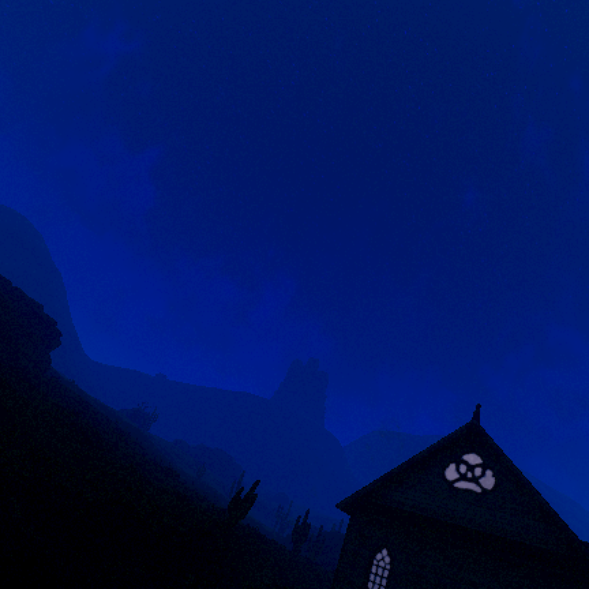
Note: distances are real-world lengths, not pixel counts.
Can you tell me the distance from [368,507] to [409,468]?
9.04 feet

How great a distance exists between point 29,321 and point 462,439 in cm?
3778

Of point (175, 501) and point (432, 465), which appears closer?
point (175, 501)

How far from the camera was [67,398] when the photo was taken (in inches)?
1392

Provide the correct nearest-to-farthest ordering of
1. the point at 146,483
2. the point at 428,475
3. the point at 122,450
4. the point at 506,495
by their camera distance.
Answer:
the point at 506,495, the point at 428,475, the point at 146,483, the point at 122,450

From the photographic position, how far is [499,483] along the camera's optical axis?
18369mm

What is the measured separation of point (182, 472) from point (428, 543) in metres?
40.6

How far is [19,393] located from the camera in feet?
78.0

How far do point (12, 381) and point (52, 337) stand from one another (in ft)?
56.5

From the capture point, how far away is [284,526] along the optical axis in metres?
64.2

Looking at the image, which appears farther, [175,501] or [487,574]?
[175,501]

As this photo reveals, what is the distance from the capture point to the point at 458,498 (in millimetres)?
18743

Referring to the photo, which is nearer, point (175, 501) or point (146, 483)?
point (175, 501)

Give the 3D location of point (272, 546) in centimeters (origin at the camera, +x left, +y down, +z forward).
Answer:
(152, 1678, 2706)

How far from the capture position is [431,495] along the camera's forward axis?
19356mm

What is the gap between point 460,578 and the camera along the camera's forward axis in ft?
55.1

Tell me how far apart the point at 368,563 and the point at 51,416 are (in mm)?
17043

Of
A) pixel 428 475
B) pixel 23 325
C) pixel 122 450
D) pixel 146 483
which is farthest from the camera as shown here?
pixel 23 325

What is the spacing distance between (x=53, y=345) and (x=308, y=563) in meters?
31.2

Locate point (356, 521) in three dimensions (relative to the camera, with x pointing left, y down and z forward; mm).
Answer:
(-3003, 11137, 20178)

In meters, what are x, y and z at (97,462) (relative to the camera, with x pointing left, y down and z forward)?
(8.80, 7.54, 18.29)

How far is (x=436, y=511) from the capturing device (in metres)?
18.8

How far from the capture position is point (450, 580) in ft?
55.5
